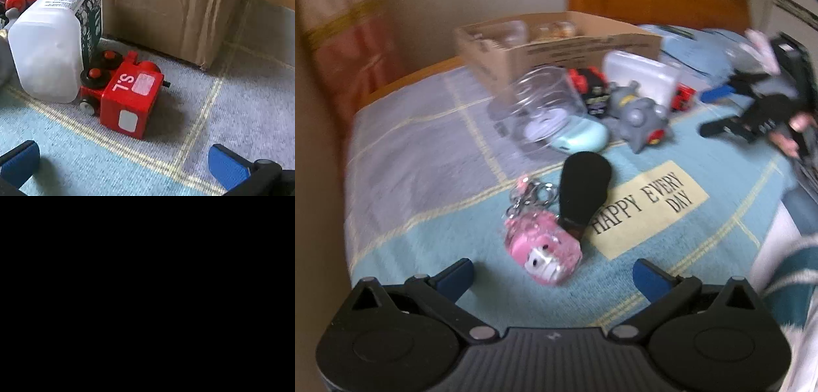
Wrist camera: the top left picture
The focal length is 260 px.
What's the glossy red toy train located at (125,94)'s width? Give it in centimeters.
4.7 centimeters
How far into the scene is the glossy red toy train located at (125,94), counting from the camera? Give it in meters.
0.152 meters
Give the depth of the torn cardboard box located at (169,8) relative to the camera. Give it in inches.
7.4 inches
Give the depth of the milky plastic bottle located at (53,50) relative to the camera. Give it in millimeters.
152 millimeters
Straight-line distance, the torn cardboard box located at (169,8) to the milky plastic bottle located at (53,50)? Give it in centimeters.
9.2 centimeters
